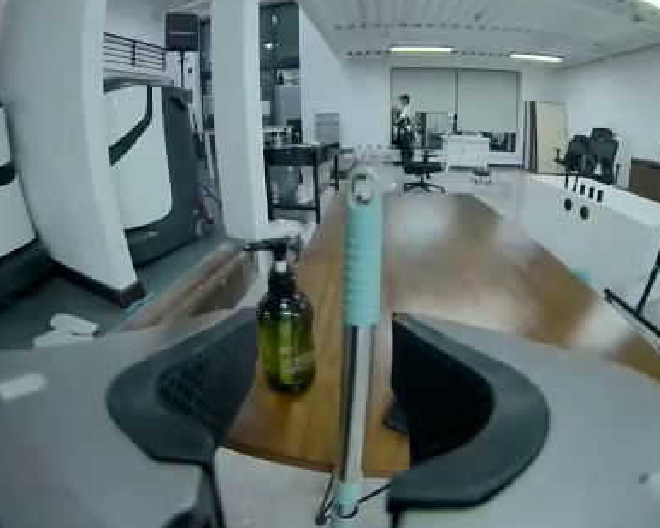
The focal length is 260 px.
camera to the bottle located at column 284, row 340 distance pls
I need it in inches. Answer: approx. 10.2 in
Could you work out the distance between point column 383, row 60 and the bottle located at column 284, row 340 (inches)? Answer: approx. 263.2 in
Estimate the camera's range to point column 250, row 28. I need it in inches. Answer: approx. 42.4 in
How far away does the mop located at column 361, row 255 sit from the point where this was shot (inches)? Answer: approx. 6.1 in
How far does point column 469, row 270 lie from the point of view of this shot (inches)? Answer: approx. 20.1 in
Of point column 154, row 122 and point column 443, row 57, which one is farther from the camera? Answer: point column 443, row 57
Estimate the distance between the camera and point column 117, row 64. I need it in inches. Answer: approx. 157.7 in
